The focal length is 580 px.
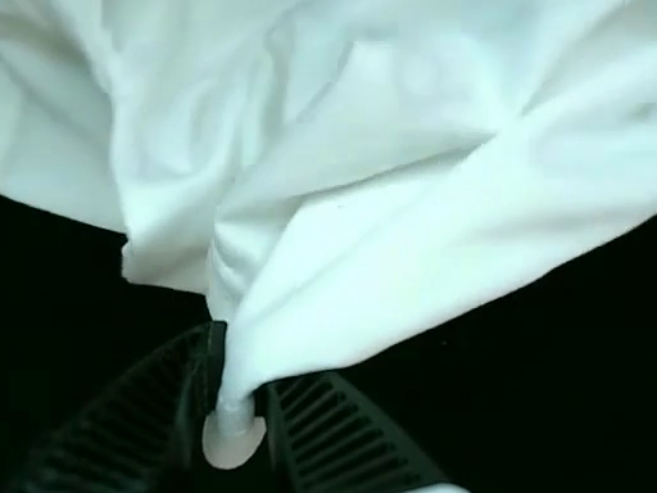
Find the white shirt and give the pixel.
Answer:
[399,152]

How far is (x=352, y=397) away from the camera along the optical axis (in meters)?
0.098

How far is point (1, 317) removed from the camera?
0.208 metres

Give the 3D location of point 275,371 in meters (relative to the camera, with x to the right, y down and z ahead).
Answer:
(-0.010, 0.023, 0.106)

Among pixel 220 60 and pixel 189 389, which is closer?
pixel 189 389

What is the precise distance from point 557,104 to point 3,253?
184 mm

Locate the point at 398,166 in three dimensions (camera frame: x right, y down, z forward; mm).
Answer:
(15, -18, 131)

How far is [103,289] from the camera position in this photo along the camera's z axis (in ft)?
0.680

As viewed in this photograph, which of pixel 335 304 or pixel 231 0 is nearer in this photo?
pixel 335 304

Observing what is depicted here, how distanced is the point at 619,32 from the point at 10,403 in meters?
0.230

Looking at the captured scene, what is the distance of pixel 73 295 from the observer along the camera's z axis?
0.680 feet

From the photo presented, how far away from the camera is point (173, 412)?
0.299 ft

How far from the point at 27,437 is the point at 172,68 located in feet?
0.515

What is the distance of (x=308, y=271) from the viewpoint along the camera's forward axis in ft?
0.386

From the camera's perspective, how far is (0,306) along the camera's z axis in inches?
8.14

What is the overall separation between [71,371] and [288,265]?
139 mm

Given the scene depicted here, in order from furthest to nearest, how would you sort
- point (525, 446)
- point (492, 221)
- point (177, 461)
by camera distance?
point (525, 446), point (492, 221), point (177, 461)

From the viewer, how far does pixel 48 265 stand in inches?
8.04
